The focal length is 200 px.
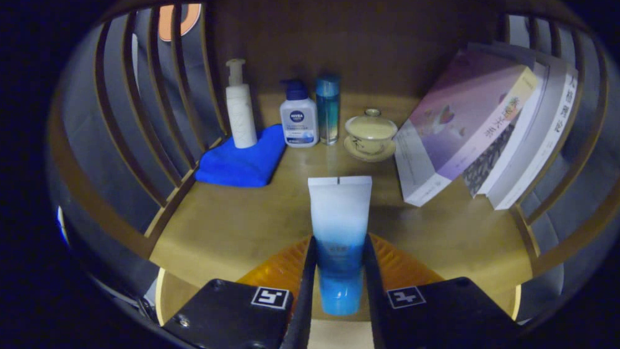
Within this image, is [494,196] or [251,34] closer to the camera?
[494,196]

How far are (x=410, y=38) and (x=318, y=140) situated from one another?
27.2cm

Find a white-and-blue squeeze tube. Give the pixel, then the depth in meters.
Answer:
(339, 224), 0.127 meters

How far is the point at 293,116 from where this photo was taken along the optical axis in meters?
0.311

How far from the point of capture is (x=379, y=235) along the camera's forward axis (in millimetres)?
211

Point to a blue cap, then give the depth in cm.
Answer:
(295, 90), 28.1 cm

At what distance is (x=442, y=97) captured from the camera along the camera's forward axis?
0.215m

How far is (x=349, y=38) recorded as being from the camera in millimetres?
234

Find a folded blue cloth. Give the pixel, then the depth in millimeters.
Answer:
[243, 163], 302 millimeters

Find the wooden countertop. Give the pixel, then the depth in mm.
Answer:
(232, 230), 235 mm

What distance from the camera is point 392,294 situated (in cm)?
6.3

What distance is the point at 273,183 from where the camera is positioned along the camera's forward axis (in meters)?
0.299

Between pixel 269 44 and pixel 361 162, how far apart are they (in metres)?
0.282

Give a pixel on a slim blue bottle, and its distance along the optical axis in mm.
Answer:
(327, 109), 312 mm

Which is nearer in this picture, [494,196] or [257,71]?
[494,196]

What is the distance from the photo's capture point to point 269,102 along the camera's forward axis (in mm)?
352

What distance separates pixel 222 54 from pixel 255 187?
11.33 inches

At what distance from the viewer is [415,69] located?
0.246 metres

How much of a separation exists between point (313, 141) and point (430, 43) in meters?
0.287

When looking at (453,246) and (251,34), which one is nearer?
(453,246)

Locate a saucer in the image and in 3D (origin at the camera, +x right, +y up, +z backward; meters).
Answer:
(365, 157), at (0.087, 0.030, -0.303)

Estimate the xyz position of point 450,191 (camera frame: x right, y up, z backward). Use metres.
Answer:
(0.206, -0.034, -0.243)

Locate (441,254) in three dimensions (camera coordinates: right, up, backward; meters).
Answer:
(0.143, -0.110, -0.172)
